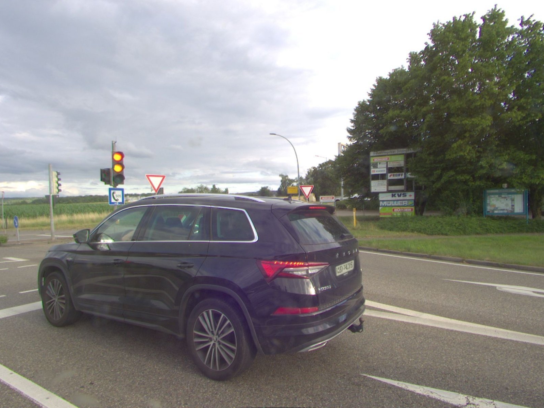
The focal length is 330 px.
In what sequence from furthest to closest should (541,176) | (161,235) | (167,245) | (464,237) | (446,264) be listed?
1. (541,176)
2. (464,237)
3. (446,264)
4. (161,235)
5. (167,245)

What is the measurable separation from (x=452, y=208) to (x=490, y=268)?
13.0 m

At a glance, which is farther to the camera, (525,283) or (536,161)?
(536,161)

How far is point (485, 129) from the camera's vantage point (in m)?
19.6

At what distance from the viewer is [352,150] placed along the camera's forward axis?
2713cm

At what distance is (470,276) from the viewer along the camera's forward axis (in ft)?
25.0

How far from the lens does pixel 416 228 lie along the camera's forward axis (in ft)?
60.2

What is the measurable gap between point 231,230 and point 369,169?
2565 cm

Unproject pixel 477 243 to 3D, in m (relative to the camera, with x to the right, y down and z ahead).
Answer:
(8.17, 1.53, 13.15)

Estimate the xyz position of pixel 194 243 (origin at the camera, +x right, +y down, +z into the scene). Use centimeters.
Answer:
(-73, 36, 316)

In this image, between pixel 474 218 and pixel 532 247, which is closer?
pixel 532 247

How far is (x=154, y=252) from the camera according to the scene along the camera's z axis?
11.2 feet

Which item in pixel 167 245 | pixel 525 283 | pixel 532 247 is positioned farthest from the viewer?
pixel 532 247

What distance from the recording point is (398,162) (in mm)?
24715

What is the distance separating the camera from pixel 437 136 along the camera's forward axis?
21016 mm

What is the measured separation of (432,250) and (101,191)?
11583mm

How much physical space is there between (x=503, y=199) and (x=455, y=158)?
12.1 ft

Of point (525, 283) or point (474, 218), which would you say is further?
point (474, 218)

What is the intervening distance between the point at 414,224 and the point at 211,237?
60.2ft

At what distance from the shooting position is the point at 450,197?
67.7ft

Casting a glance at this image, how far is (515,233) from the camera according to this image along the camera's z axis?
58.9 feet

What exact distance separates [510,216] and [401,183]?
24.2 feet

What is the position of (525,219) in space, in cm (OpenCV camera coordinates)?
(1472, 86, 1918)
